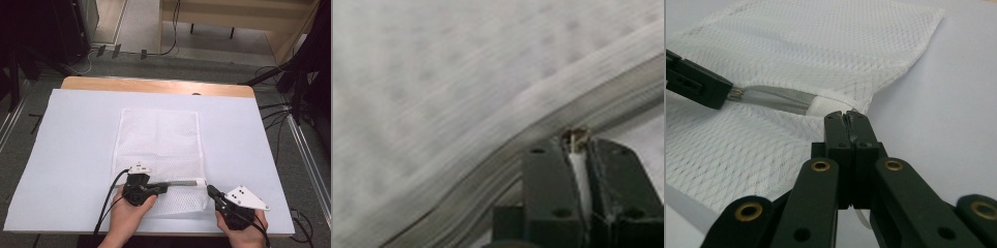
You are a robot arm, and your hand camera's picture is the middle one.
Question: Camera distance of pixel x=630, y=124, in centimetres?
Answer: about 16.3 centimetres

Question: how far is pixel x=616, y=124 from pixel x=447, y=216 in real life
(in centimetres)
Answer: about 6.7 centimetres

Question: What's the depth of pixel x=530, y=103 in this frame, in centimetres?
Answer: about 14.1 centimetres

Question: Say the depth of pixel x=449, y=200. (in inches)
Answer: about 4.7 inches

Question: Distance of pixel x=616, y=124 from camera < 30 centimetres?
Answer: yep

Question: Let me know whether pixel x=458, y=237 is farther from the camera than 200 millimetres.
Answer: nope

